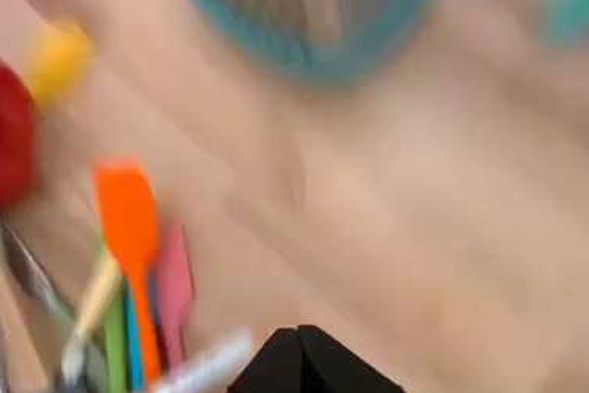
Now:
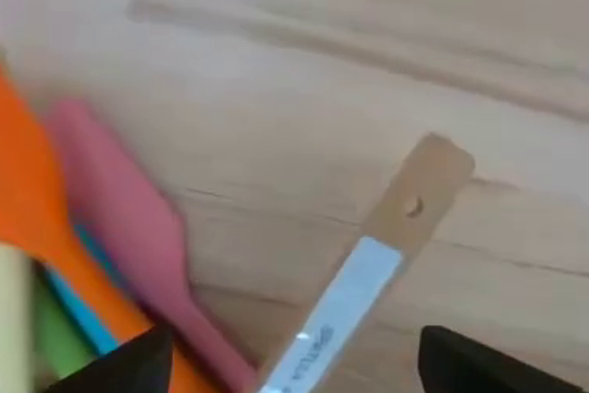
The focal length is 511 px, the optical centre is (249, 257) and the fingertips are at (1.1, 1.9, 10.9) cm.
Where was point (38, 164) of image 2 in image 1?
[146, 242]
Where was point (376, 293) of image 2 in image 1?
[238, 352]
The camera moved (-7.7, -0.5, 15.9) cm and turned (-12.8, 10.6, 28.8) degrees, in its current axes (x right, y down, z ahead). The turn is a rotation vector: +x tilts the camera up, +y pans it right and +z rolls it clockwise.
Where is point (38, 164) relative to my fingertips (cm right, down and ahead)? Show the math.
Match in image 1: (146, 242)
Lens distortion: small
Without the rotation = (146, 242) rotated by (12.8, -10.6, -28.8) degrees = (20, 207)
Disparity in y = 207 - 164 = 43 px
Pixels from centre = 207 - 257 = -50 px
Depth = (focal length × move down - pixels from centre × move ahead) / disparity = (511 × (-0.5) - (-50) × 15.9) / 43 = (-255.5 - (-795)) / 43 = 539.5 / 43 = 12.5 cm
Right of the camera = (x - centre x) × depth / focal length = (38 - 249) × 12.5 / 511 = -5.2 cm
Down from the camera = (y - centre y) × depth / focal length = (164 - 257) × 12.5 / 511 = -2.3 cm
From the fingertips = (right, down, depth) - fingertips = (-5.2, -2.3, 12.5) - (1.1, 1.9, 10.9) = (-6.3, -4.2, 1.6) cm
Between the fingers? no
